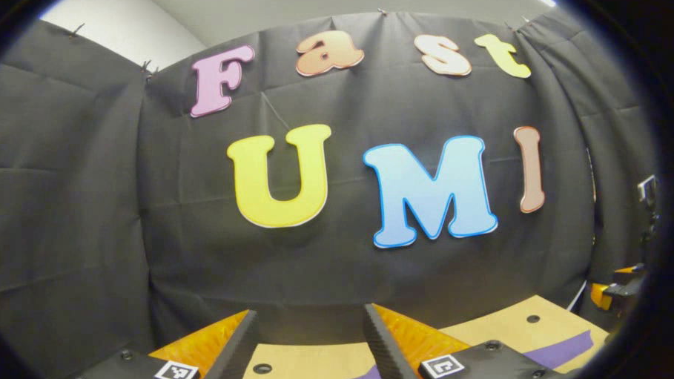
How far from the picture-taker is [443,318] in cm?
65.1

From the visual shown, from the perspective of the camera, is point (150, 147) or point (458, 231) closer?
point (458, 231)

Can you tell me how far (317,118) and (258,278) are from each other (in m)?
0.650

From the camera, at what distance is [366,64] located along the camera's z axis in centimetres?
78.1

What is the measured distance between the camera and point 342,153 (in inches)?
29.25

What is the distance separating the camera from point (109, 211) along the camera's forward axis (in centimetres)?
63.4

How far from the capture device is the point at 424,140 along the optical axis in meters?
0.715

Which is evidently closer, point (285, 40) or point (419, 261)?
point (419, 261)

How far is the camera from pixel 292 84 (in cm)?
82.7

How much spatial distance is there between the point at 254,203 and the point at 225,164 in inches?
8.38

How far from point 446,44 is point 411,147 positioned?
0.609 m

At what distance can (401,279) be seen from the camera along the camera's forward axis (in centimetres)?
64.9

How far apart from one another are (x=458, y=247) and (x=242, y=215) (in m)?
0.728

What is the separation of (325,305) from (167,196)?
2.567 feet

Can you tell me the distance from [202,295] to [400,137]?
94.9cm

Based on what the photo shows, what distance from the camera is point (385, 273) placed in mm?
649

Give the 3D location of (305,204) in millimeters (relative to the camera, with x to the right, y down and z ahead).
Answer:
(-95, 52, 723)

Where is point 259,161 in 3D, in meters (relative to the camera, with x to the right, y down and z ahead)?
(-0.257, -0.111, 0.764)

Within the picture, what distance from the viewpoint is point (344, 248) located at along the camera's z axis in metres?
0.679

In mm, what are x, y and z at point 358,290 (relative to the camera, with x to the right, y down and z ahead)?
(72, 339, 649)
